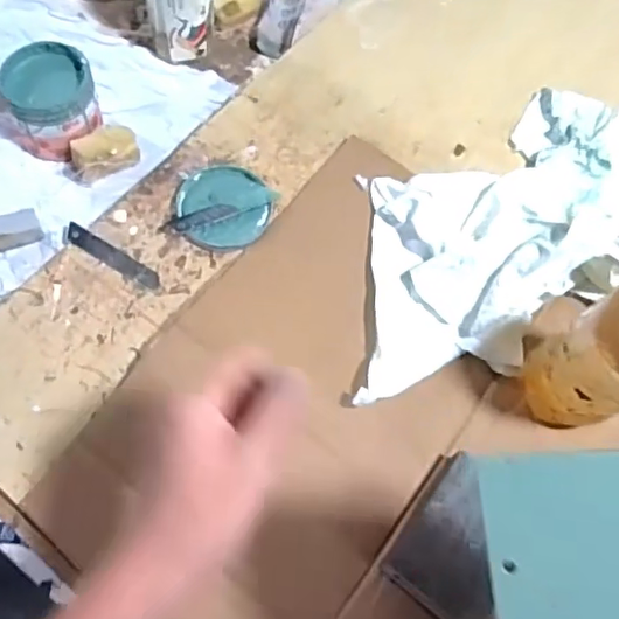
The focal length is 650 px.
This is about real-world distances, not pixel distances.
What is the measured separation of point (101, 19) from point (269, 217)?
31.6cm

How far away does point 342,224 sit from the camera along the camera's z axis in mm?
575

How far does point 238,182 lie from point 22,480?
30.8 cm

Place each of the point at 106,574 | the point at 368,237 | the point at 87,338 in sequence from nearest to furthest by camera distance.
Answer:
the point at 106,574
the point at 87,338
the point at 368,237

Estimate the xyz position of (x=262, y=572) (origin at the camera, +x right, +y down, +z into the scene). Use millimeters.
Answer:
(-35, 187, 466)

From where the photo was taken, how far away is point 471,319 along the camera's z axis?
1.750ft

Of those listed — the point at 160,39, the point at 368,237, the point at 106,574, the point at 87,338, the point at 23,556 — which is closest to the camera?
the point at 106,574

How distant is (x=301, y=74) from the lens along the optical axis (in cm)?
64.6

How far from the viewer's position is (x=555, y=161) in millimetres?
626

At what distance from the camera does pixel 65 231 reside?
0.55m

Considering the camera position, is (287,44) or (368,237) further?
(287,44)

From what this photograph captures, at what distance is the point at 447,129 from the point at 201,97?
24.1cm

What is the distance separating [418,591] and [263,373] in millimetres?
220

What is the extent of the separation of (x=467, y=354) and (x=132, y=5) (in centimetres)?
50.9

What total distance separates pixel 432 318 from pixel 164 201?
25.2cm

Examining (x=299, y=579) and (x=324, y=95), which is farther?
(x=324, y=95)

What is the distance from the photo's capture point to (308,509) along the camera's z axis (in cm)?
48.5

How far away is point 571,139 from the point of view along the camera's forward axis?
2.066ft

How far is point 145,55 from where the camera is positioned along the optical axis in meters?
0.66

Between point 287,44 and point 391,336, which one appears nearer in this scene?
point 391,336

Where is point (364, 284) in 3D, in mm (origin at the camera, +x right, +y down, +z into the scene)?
(44, -21, 549)

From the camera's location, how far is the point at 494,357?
0.55 metres

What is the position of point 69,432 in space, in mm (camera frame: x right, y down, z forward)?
(-184, 94, 480)
